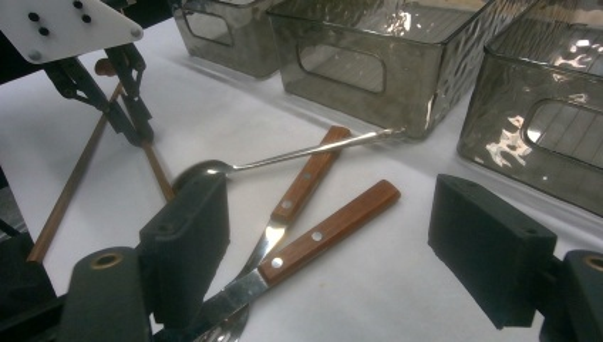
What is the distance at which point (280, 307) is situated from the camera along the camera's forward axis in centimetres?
16.4

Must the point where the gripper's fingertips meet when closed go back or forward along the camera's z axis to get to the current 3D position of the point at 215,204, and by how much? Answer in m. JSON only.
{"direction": "back", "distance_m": 0.026}

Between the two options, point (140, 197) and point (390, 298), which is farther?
point (140, 197)

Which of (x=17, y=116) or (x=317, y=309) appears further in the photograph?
(x=17, y=116)

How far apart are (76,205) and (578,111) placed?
1.074ft

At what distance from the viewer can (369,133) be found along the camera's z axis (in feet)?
0.77

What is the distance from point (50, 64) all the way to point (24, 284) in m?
0.15

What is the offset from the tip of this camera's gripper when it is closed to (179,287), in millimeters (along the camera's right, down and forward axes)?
(-35, 18, -46)

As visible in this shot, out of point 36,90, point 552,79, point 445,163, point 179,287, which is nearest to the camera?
point 179,287

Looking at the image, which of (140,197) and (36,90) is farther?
(36,90)

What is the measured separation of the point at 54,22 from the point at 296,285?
0.633ft

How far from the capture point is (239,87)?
329 mm

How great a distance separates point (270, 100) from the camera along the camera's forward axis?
30.4 cm

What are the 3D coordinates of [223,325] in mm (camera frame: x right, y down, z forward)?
(-39, 79, 157)

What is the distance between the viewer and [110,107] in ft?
0.83

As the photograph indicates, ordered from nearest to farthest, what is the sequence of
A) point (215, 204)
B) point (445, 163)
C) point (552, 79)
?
point (215, 204)
point (552, 79)
point (445, 163)

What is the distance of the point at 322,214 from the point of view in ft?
0.66

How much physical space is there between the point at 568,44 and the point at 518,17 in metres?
0.19

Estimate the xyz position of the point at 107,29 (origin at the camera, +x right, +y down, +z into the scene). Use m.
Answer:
(-0.111, -0.082, 0.177)

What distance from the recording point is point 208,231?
0.266 ft

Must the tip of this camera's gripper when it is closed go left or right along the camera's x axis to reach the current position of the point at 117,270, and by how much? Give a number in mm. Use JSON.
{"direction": "left", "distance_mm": 43}

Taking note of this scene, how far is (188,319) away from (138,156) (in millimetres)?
237

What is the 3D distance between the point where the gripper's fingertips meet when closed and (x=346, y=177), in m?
0.11

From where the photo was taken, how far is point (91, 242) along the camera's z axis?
211 millimetres

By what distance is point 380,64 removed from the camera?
0.715ft

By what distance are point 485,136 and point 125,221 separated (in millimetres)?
250

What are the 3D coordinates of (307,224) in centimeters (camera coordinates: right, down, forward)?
(0.4, 3.4, 19.8)
